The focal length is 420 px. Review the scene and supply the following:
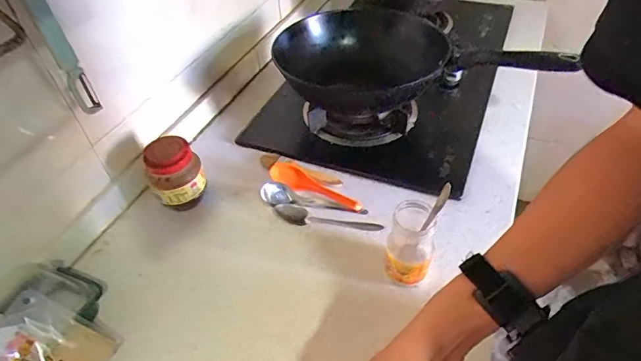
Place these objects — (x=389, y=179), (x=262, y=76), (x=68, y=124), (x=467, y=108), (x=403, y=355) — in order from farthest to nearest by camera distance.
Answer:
(x=262, y=76) → (x=467, y=108) → (x=389, y=179) → (x=68, y=124) → (x=403, y=355)

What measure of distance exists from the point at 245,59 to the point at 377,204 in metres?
0.463

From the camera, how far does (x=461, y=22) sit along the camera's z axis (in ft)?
3.356

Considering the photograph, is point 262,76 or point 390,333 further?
point 262,76

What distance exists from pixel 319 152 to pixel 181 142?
0.328 meters

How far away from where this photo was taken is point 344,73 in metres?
0.878

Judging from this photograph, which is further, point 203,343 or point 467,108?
point 467,108

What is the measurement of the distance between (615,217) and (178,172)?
54.7 centimetres

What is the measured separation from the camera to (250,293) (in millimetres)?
599

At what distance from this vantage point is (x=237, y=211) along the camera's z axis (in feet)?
2.329

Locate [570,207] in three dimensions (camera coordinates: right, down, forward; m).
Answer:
(0.204, 0.022, 0.344)

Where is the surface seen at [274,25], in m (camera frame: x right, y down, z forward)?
(-0.110, -0.374, 1.019)

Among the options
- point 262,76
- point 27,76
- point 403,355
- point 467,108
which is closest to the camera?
point 403,355

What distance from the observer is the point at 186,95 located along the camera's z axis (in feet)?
2.770

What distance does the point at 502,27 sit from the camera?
3.379 feet

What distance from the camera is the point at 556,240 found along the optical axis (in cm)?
34.3

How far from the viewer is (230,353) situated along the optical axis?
541 millimetres

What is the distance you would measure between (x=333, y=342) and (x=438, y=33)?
0.740m

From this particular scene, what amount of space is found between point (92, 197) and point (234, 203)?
0.220 m

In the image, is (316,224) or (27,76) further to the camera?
(316,224)

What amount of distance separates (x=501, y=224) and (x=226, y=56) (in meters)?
0.612

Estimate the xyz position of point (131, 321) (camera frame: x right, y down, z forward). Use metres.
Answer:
(-0.256, 0.192, 0.573)

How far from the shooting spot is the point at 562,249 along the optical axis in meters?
0.341
